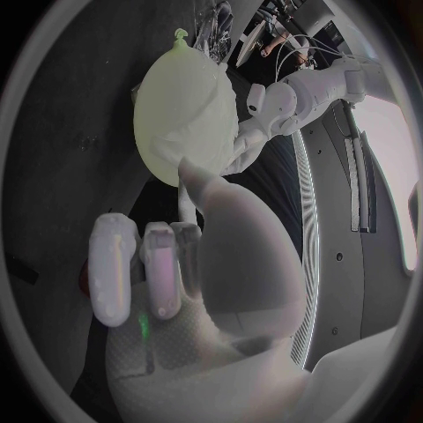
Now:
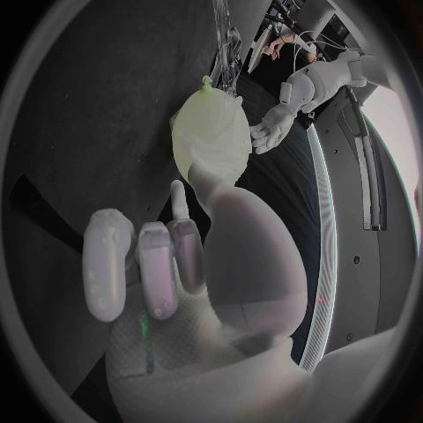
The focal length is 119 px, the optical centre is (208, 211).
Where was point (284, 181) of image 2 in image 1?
[266, 177]
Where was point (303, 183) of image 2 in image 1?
[286, 180]
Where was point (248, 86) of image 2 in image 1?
[234, 80]
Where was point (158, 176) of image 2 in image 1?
[118, 168]
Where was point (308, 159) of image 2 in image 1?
[291, 157]
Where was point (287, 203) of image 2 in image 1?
[270, 199]
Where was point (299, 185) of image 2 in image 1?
[281, 182]
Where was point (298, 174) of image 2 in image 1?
[281, 171]
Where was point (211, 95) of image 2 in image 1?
[187, 54]
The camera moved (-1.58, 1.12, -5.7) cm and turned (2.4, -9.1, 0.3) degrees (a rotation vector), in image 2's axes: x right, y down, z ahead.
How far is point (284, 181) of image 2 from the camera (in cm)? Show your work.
Match in image 1: (266, 177)
Lens distortion: too large to triangulate
Estimated depth ≈ 113.2 cm
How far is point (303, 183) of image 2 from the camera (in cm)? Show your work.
Match in image 1: (286, 180)
Lens distortion: too large to triangulate
Estimated depth ≈ 125.5 cm
